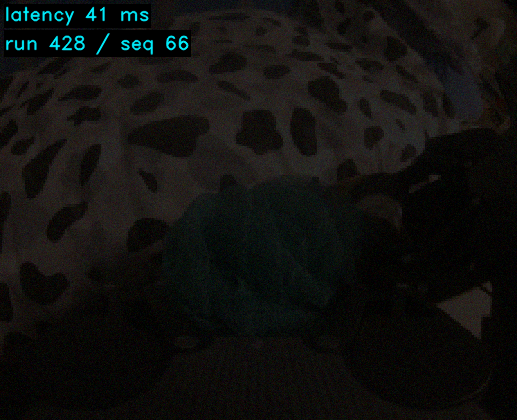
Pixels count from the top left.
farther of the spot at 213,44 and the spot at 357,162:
the spot at 213,44
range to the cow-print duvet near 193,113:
30.1 cm
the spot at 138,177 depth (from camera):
24.1 cm
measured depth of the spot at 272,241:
8.0 cm
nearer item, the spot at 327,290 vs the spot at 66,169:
the spot at 327,290
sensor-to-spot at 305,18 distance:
52.5 cm
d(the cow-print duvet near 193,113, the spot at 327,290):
29.8 cm
